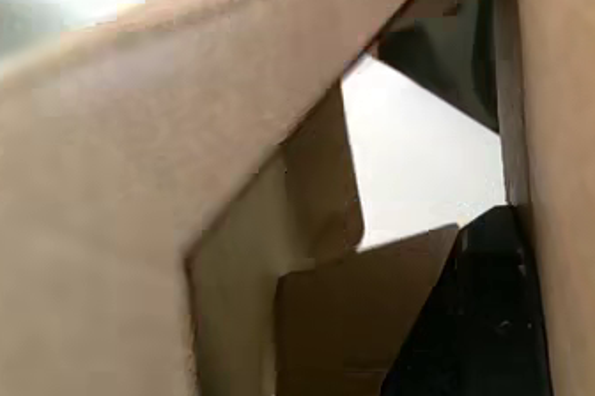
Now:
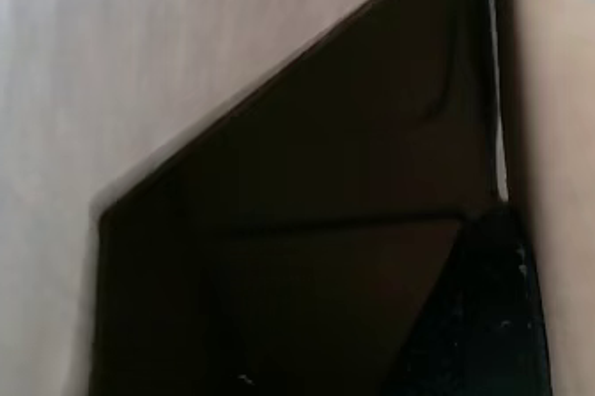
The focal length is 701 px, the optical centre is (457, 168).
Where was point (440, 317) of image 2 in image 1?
on the gripper
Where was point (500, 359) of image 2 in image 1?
on the gripper
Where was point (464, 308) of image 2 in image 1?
on the gripper
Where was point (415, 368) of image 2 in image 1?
on the gripper
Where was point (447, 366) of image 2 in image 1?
on the gripper
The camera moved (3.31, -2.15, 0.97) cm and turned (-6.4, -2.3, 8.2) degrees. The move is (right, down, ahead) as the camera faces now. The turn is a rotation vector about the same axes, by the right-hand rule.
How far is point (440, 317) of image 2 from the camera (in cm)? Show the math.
In image 1: it moves with the camera, so can't triangulate
Depth by eye ≈ 7.2 cm
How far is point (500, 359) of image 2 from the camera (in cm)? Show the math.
In image 1: it moves with the camera, so can't triangulate
Depth by eye ≈ 6.3 cm
